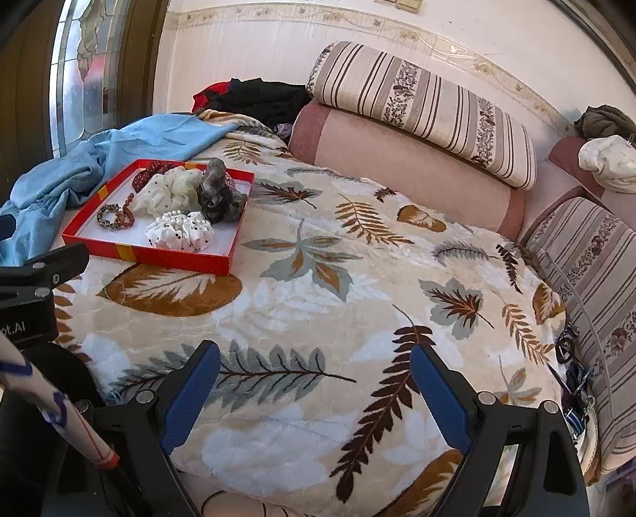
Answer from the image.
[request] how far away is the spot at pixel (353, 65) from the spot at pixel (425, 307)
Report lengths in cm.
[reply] 69.1cm
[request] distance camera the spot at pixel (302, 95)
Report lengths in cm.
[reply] 76.3cm
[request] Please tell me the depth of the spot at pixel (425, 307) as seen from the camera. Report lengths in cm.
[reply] 34.9cm
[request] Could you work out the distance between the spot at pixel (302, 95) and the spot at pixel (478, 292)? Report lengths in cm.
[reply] 80.2cm
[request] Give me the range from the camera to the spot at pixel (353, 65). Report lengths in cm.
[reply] 59.6cm
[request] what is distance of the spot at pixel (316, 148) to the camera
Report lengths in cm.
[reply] 71.4cm
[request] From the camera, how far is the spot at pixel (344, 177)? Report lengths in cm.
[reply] 67.5cm
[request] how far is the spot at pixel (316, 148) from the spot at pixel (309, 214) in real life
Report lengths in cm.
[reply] 36.4cm
